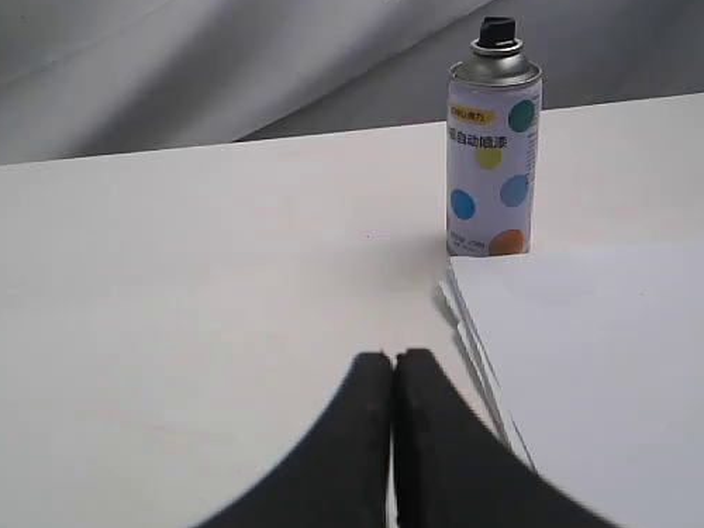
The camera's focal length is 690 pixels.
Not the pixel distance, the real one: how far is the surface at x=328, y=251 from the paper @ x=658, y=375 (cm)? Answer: approximately 23.9 cm
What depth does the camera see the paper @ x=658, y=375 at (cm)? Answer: approximately 36.7 cm
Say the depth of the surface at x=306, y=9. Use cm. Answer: approximately 87.6 cm
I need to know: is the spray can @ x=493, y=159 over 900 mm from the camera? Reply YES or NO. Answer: NO
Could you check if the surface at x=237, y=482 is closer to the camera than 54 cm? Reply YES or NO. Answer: YES
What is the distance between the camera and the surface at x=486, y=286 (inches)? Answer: approximately 17.4 in
